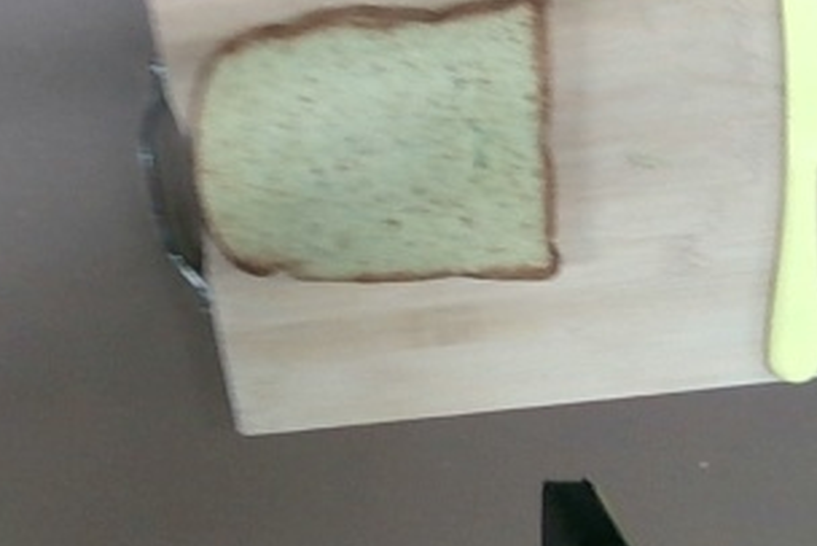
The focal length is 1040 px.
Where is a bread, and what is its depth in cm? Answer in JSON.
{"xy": [369, 141], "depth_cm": 41.3}
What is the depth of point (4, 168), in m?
0.456
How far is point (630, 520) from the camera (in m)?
0.466
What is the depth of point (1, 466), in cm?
49.2
